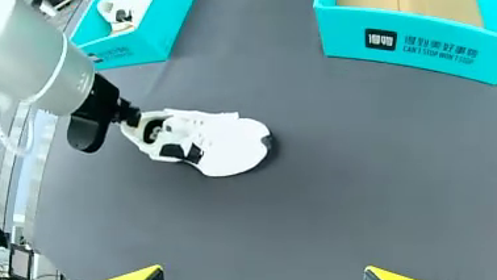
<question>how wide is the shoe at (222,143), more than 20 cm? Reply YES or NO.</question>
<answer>NO.</answer>
